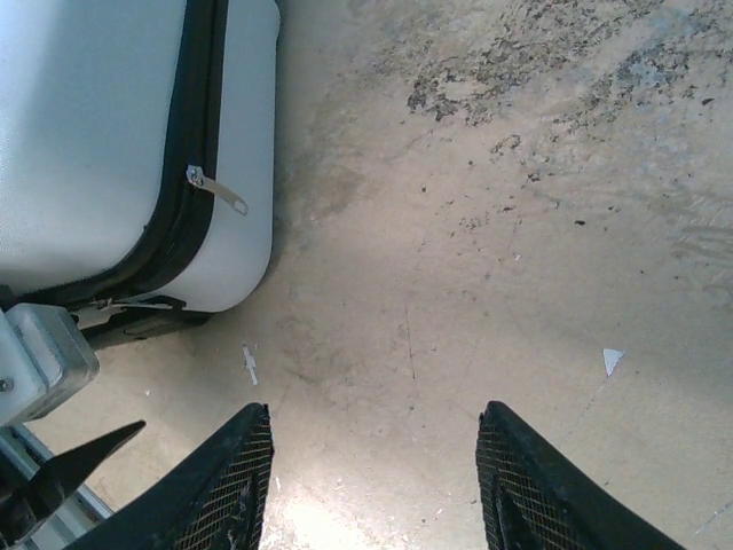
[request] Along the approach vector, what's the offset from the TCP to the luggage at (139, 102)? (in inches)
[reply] 7.6 in
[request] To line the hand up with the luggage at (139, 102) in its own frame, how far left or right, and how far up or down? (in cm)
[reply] left by 13.1 cm; up by 4.2 cm
